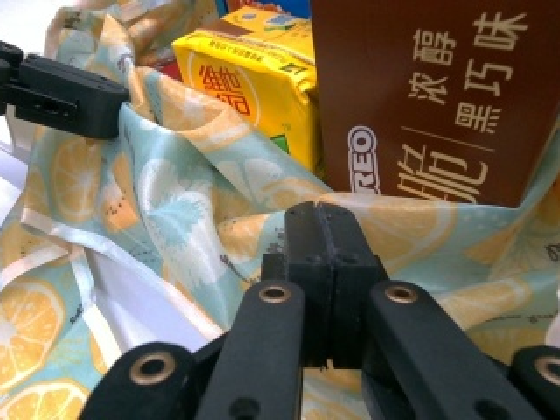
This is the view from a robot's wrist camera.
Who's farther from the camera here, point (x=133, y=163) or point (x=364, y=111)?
point (x=133, y=163)

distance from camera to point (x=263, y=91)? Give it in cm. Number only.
11.9

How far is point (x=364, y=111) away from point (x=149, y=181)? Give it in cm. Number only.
7.1

